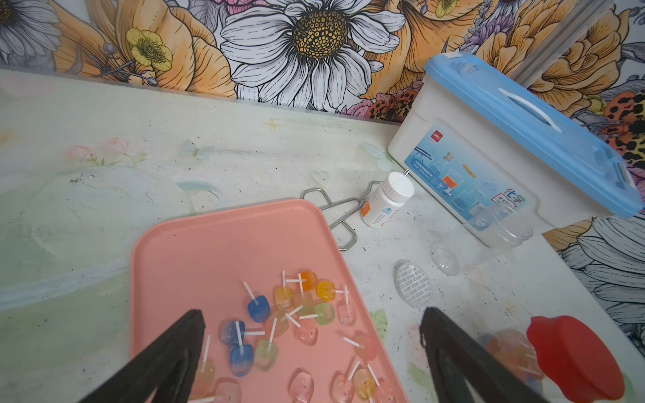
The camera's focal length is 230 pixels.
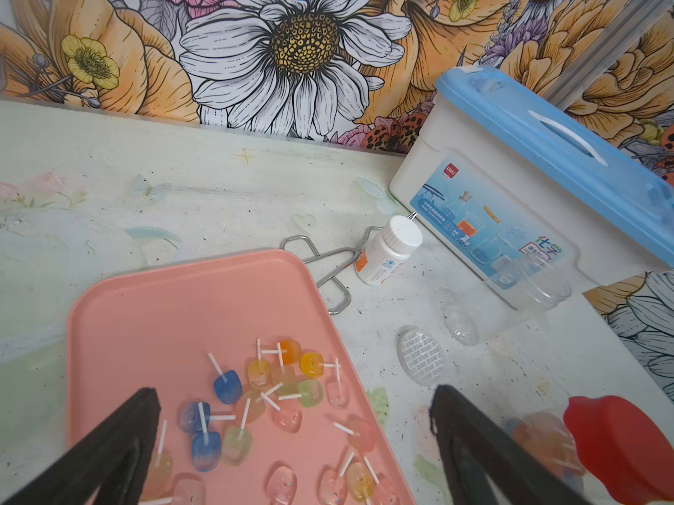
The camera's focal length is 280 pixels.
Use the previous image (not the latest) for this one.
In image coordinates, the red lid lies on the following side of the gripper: right.
